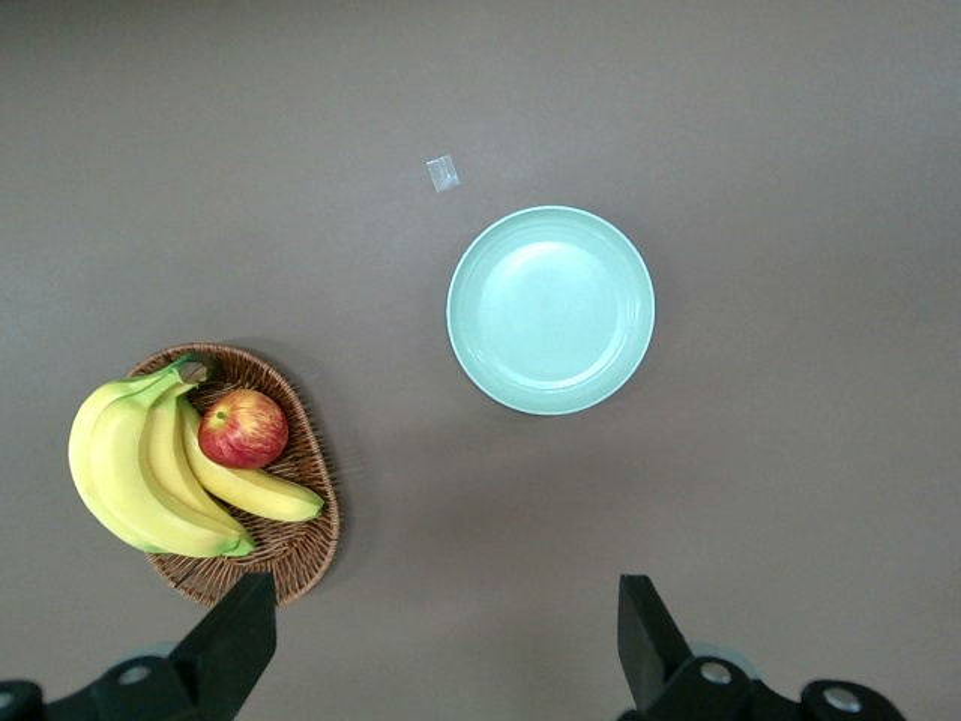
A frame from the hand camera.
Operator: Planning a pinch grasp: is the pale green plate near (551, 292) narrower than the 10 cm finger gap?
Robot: no
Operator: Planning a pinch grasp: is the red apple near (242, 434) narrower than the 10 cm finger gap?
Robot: yes
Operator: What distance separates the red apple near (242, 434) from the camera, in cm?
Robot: about 52.2 cm
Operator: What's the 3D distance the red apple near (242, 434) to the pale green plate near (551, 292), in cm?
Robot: about 31.7 cm
